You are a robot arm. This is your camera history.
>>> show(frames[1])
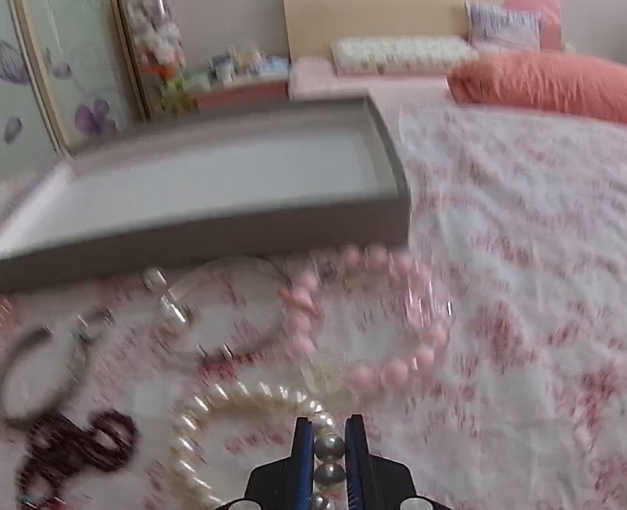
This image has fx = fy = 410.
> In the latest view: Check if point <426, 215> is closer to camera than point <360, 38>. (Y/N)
Y
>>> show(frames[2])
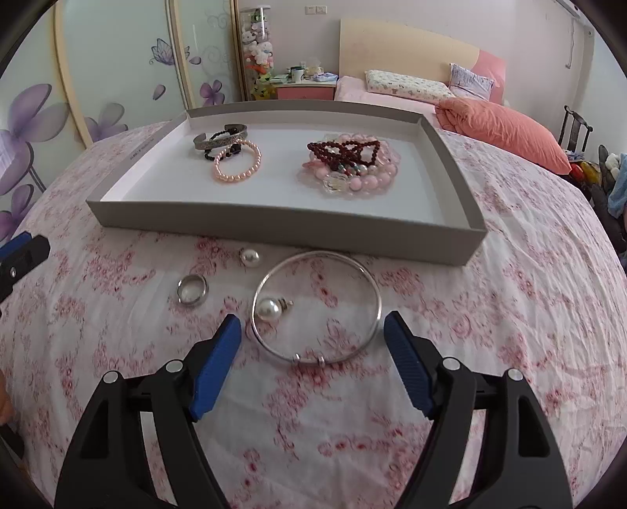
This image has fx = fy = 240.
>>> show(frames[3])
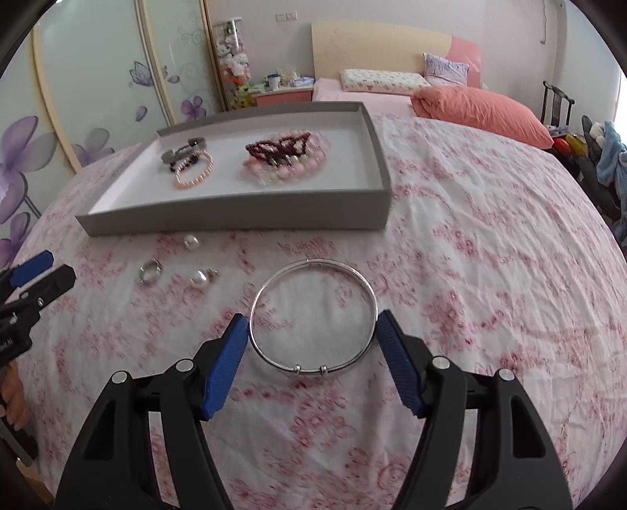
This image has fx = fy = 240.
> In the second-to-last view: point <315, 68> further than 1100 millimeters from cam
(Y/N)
Y
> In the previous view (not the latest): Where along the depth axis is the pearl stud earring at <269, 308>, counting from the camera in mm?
118 millimeters
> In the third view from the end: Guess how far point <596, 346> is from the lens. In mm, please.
155 millimeters
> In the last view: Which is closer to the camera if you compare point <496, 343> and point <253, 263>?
point <496, 343>
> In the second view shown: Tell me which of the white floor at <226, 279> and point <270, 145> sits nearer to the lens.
the white floor at <226, 279>
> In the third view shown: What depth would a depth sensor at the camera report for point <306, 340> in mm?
120 millimeters
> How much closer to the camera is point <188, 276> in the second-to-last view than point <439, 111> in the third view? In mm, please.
651 millimeters
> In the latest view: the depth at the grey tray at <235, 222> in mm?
165 millimeters
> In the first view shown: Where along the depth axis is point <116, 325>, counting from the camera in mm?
203 millimeters
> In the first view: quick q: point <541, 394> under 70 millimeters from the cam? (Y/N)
N
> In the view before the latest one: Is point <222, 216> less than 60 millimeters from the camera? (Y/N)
N
